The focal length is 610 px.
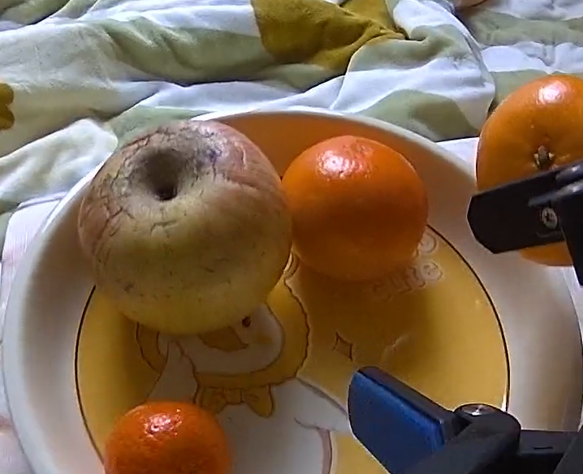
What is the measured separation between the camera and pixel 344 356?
214mm

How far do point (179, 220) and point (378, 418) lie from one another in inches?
3.16

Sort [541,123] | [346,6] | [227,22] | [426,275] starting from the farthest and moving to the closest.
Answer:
[346,6] > [227,22] > [426,275] > [541,123]

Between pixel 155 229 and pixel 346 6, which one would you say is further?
pixel 346 6

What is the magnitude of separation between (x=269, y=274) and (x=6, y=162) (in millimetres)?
405

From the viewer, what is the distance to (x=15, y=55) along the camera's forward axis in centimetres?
53.2

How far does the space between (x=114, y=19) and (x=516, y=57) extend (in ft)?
1.606

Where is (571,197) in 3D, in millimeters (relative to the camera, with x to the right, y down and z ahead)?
(54, -7, 108)

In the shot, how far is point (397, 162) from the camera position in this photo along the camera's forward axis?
22.0 cm

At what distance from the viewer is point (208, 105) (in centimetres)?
57.9

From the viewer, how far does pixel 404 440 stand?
117 millimetres

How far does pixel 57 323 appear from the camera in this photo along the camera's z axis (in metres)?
0.193

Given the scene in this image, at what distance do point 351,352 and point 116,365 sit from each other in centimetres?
8.3

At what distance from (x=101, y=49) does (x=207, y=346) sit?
0.445 m

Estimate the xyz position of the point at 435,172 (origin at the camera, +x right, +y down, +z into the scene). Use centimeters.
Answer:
(6.0, -2.6, 24.4)

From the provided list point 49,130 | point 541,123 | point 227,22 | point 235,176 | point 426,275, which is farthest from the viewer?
point 227,22

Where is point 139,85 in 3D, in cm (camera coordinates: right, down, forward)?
(-14.7, -15.1, 57.3)

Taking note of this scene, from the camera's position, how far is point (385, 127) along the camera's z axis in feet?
0.815

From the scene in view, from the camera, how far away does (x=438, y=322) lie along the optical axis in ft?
0.738

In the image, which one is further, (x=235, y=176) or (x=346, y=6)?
(x=346, y=6)

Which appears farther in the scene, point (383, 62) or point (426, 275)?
point (383, 62)

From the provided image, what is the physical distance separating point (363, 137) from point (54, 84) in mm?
395

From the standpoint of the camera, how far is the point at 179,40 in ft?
1.930
